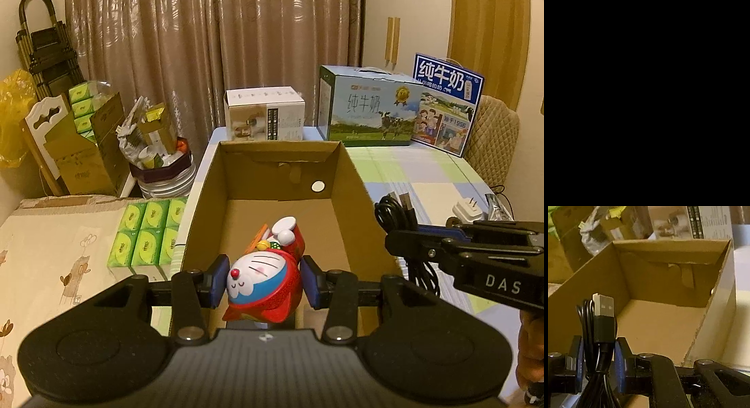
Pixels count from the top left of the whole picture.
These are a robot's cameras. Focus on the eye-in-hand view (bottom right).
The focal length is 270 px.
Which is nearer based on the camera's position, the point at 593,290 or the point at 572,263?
the point at 593,290

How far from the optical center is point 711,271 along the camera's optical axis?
0.41 meters

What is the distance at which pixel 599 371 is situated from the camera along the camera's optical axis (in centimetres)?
12.5

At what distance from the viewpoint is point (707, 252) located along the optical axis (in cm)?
39.0

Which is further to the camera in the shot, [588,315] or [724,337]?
[724,337]

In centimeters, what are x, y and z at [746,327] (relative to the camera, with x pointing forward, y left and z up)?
(40.9, -15.6, -3.4)

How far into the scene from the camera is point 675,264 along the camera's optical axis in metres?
0.43

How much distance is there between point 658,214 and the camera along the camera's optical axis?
1.900 ft

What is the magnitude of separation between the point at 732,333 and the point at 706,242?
144 mm

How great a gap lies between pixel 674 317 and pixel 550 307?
0.692 ft

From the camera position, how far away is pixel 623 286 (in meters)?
0.51

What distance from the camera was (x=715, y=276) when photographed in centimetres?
41.0

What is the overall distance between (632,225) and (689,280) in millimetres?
822

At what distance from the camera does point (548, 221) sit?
4.535 ft

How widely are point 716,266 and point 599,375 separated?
1.036 feet

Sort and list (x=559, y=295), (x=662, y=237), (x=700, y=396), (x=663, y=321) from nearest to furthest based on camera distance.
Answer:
(x=700, y=396) → (x=559, y=295) → (x=663, y=321) → (x=662, y=237)

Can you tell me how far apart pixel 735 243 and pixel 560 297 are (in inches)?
17.31

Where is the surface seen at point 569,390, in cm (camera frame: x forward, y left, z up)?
(9.3, 2.8, -3.1)

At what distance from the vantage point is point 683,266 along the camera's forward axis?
1.393 feet

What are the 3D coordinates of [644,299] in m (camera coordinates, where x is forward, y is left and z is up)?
(0.516, 0.008, 0.015)

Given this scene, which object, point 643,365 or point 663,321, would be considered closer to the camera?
point 643,365

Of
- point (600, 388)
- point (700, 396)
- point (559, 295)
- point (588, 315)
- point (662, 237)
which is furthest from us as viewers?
point (662, 237)

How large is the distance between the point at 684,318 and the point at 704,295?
0.167 ft
